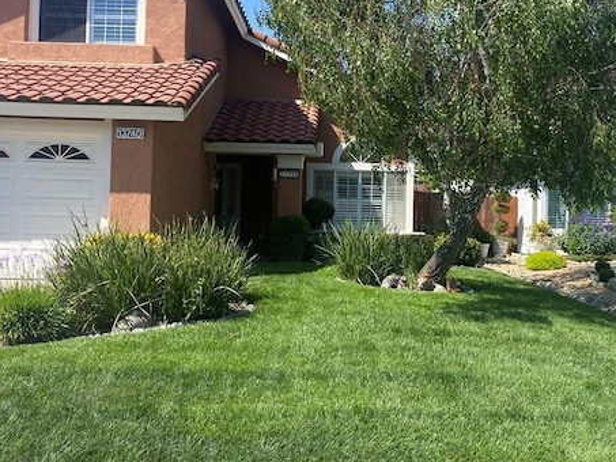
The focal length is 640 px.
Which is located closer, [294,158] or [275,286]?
[275,286]

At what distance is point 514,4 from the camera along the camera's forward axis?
6.60 m

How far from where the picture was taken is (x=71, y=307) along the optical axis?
24.3 ft

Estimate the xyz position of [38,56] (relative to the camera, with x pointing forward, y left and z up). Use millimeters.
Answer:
(12550, 5139, 3356)

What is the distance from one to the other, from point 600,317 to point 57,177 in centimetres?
910

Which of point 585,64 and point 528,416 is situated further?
point 585,64

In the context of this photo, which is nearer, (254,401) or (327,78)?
(254,401)

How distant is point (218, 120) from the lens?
15124mm

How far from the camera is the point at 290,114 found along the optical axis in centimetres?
1551

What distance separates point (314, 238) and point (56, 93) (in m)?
6.37

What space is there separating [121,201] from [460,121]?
6.19 meters

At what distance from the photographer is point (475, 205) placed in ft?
31.2

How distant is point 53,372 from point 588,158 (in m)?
6.32

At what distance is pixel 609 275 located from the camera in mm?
12665

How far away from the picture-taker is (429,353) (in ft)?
21.1

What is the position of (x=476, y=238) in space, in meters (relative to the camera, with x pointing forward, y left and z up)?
(16.87, -4.54, -0.20)

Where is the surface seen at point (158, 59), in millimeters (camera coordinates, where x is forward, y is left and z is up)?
(12593, 2904, 3360)

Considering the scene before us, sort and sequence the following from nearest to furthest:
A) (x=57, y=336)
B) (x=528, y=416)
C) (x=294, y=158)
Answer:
(x=528, y=416) < (x=57, y=336) < (x=294, y=158)

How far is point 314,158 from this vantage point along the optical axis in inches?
649

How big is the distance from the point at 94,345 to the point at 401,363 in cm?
306

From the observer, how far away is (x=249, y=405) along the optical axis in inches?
199

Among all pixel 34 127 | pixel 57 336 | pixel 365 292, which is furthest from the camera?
pixel 34 127

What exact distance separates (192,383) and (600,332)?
5.17 m
